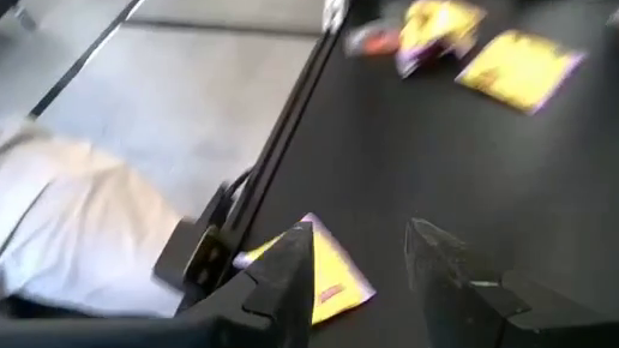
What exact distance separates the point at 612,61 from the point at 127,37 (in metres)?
2.192

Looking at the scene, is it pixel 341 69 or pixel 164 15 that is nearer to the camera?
pixel 341 69

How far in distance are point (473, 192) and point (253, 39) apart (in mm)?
1722

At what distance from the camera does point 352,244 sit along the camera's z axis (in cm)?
30.5

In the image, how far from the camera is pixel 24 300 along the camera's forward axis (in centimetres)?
61.0

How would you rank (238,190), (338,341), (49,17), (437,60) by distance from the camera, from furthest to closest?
(49,17)
(437,60)
(238,190)
(338,341)

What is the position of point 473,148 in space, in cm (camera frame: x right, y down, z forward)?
(14.3, -2.2, 33.5)

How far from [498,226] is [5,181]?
633mm

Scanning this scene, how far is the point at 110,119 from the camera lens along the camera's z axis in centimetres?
170.7

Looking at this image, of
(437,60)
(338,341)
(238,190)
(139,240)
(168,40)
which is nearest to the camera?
(338,341)

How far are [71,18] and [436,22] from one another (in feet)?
8.305

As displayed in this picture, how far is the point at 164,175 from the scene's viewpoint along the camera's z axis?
4.778 feet

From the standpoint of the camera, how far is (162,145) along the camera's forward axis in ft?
5.096

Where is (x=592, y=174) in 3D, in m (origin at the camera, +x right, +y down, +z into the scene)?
(0.224, 0.000, 0.301)

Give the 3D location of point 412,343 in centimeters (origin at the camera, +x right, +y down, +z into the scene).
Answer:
(6.9, 11.3, 25.7)

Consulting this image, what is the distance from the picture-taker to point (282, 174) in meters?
0.356

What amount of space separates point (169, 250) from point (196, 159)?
49.40 inches

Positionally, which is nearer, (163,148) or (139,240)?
(139,240)

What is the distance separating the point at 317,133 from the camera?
0.376 meters

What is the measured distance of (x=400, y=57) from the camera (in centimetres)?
41.5

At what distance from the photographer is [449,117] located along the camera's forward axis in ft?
1.175

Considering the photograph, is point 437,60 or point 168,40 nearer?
point 437,60

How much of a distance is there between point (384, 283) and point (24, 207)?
51.7 cm
